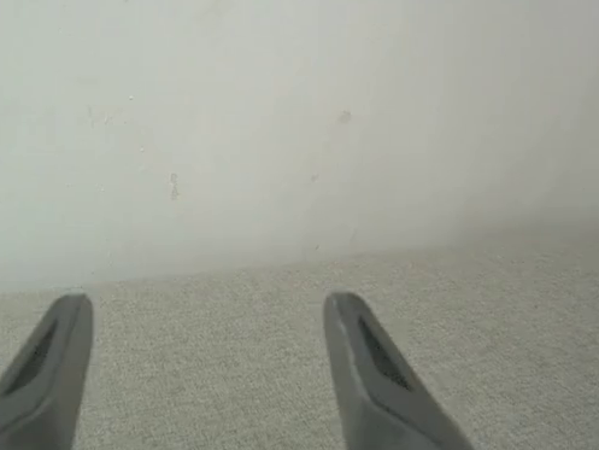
The straight-line distance between the white wall seen at (66, 48) and the surface at (256, 309) is 7.7in.
From the look of it, the white wall seen at (66, 48) is 13.6in from the camera.
The surface at (84, 100) is at a depth of 14.4in.
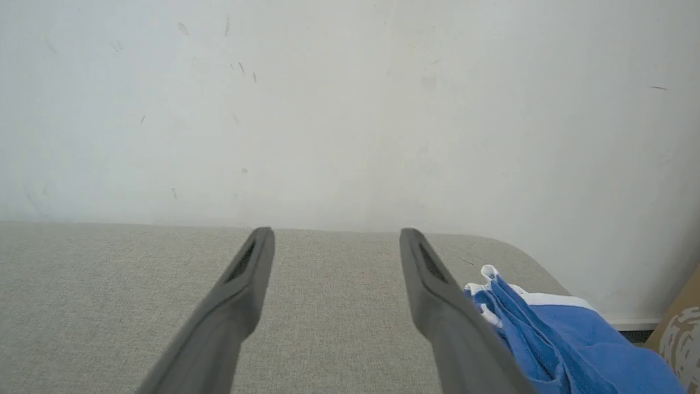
The straight-line distance between the surface at (233, 280) and the surface at (123, 390) is 8.8in.
From the look of it, the surface at (517, 128) is 22.2in from the camera.
The surface at (162, 29) is at a depth of 18.3in.
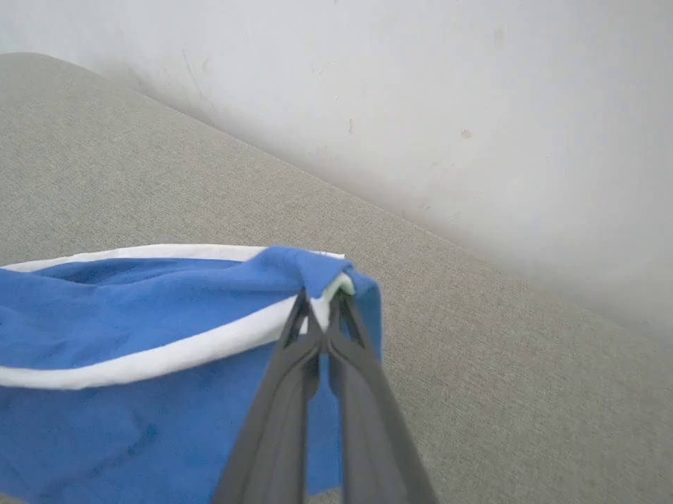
The straight-line distance between the surface at (333, 155) and the surface at (606, 406) is 15.0in.
From the look of it, the surface at (333, 155) is 18.4in from the camera.
The surface at (434, 148) is at a depth of 15.0in.
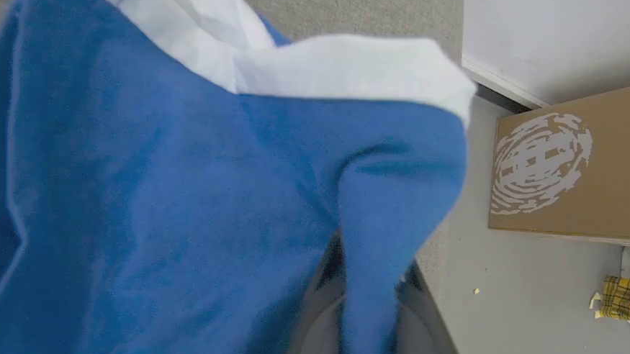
The straight-line distance between the surface at (296, 34) and the surface at (562, 261) is 36.3in.
From the look of it, the surface at (562, 261) is 31.5in from the camera.
The surface at (618, 328) is at a depth of 34.4in.
